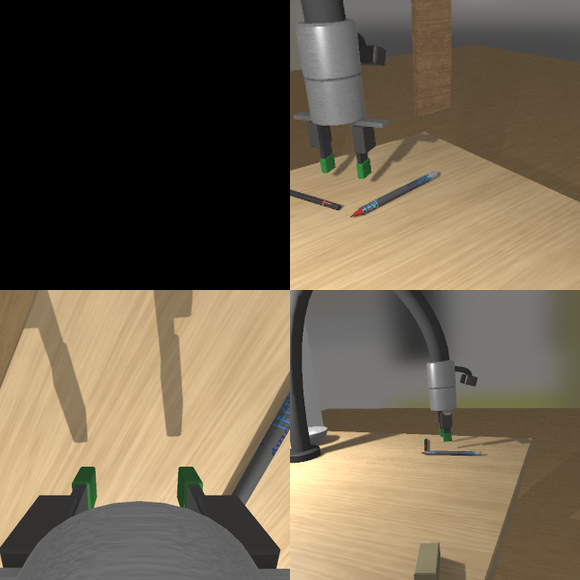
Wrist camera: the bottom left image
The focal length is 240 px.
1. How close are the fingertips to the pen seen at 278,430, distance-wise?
0.091 m.
